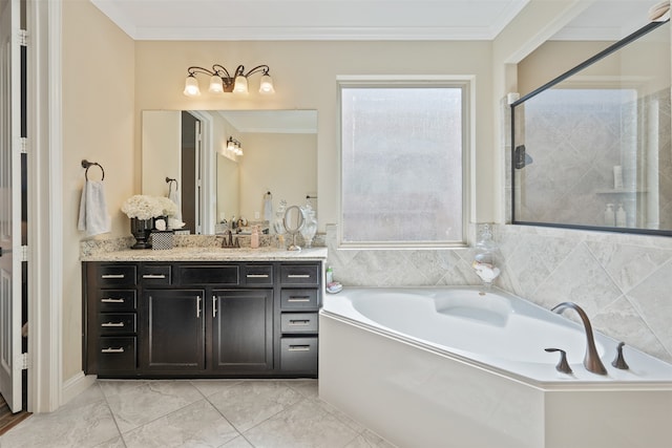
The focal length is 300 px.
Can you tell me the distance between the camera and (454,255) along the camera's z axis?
2.49 m

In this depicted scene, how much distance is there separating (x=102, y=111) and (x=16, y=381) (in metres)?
1.82

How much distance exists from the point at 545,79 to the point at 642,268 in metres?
1.58

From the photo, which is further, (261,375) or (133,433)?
(261,375)

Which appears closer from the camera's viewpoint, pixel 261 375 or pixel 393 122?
pixel 261 375

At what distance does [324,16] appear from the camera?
233 centimetres

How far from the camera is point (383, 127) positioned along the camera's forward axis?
2631 millimetres

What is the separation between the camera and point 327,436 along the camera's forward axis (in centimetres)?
159

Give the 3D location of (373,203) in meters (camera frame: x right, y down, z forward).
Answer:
(0.33, -0.19, 2.63)

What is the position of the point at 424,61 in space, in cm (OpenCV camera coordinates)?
(75, -137, 251)

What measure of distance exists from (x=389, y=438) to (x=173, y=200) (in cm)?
236

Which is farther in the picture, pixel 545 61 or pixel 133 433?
pixel 545 61

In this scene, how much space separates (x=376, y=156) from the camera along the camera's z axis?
8.61ft

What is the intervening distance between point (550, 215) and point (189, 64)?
3.07 m

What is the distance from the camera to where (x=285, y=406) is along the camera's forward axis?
184 centimetres

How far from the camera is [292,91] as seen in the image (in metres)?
2.54

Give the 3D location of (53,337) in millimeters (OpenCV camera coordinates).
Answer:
(-1722, 690, 1806)

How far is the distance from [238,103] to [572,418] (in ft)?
9.40

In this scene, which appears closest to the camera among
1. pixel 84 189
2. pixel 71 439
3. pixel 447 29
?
pixel 71 439

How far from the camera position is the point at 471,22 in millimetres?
2385

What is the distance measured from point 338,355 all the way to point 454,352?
72 cm

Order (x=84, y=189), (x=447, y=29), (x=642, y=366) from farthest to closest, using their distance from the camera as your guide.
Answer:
(x=447, y=29), (x=84, y=189), (x=642, y=366)

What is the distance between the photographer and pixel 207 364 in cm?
205
